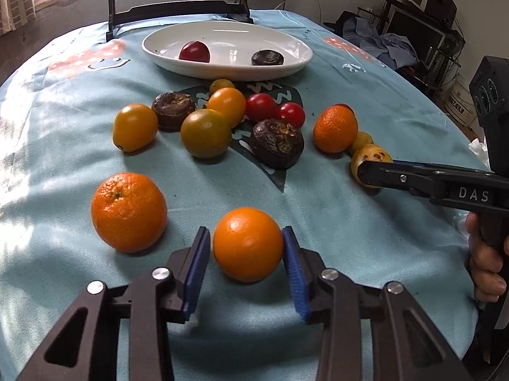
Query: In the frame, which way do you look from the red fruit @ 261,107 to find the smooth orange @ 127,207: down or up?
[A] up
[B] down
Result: [B] down
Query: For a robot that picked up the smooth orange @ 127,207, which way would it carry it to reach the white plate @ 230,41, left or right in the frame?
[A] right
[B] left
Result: [A] right
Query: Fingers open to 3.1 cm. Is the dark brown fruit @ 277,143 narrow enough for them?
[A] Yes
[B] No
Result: [B] No
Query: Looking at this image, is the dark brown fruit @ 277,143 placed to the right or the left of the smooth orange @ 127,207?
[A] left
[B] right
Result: [B] right
